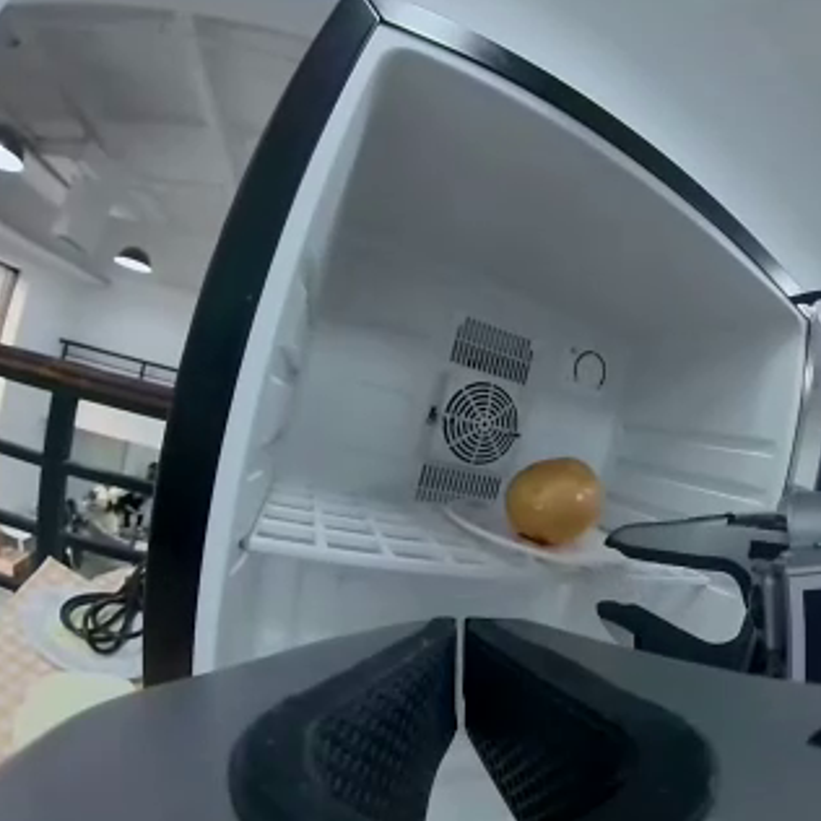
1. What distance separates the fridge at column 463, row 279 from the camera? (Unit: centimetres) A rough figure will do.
~36 cm
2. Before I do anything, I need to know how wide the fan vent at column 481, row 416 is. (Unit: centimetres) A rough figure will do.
~8 cm
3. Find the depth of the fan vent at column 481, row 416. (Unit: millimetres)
~391 mm
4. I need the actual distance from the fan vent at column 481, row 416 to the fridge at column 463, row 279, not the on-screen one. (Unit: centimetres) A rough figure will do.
~14 cm
